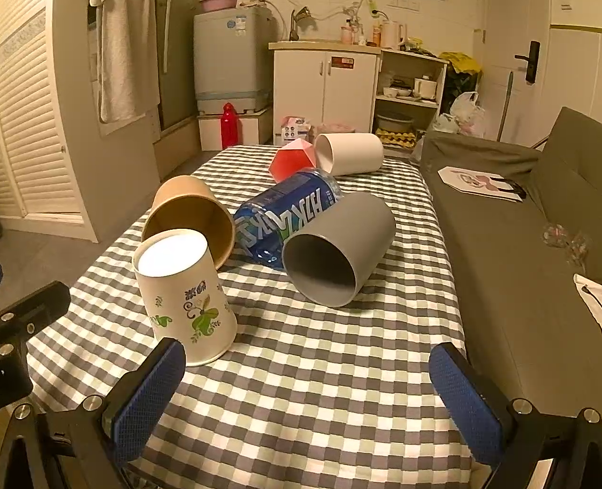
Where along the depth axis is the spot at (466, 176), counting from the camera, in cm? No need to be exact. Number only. 102
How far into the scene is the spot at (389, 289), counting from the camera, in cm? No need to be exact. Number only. 26
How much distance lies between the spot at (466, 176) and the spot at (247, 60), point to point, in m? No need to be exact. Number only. 1.55
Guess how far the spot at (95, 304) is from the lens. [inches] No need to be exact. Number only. 9
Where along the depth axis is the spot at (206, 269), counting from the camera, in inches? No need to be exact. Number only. 7
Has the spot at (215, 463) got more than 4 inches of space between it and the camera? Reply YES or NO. YES
